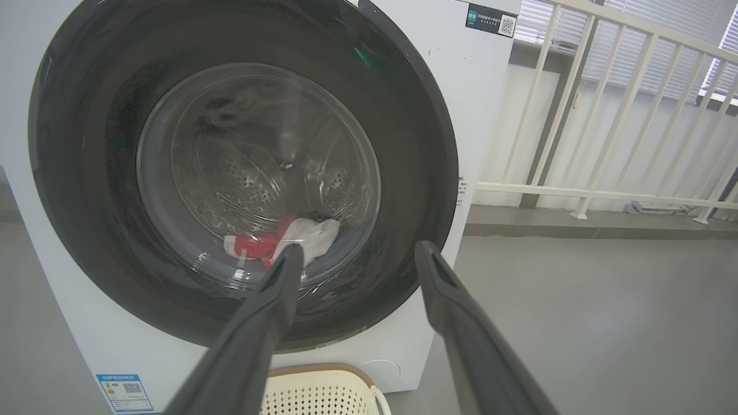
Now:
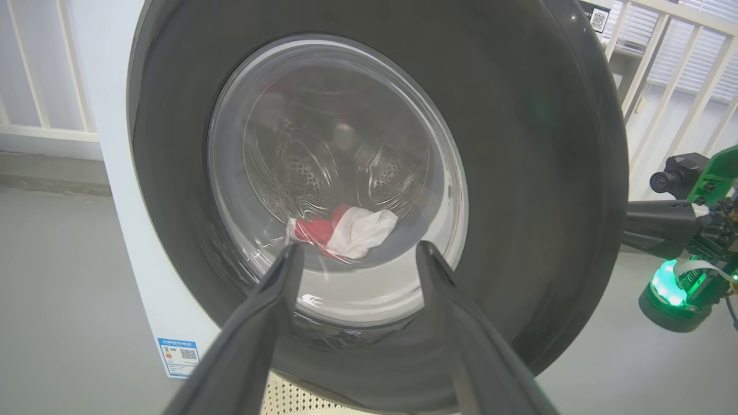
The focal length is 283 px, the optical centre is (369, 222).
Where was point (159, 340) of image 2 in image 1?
[98, 376]
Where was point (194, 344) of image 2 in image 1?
[136, 377]
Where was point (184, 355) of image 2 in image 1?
[128, 390]
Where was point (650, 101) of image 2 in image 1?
[585, 95]
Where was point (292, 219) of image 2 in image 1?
[229, 237]
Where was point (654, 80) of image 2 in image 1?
[588, 77]
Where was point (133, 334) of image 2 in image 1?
[75, 371]
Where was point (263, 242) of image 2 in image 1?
[199, 263]
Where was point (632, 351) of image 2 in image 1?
[584, 331]
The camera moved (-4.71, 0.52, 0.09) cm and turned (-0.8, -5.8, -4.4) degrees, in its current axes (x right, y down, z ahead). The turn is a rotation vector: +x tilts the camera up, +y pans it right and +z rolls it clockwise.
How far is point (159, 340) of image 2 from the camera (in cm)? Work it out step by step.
In image 1: (98, 376)
Lens distortion: too large to triangulate
Depth ≈ 50.0 cm
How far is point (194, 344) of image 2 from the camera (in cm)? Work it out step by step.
In image 1: (136, 377)
Lens distortion: too large to triangulate
Depth ≈ 50.8 cm
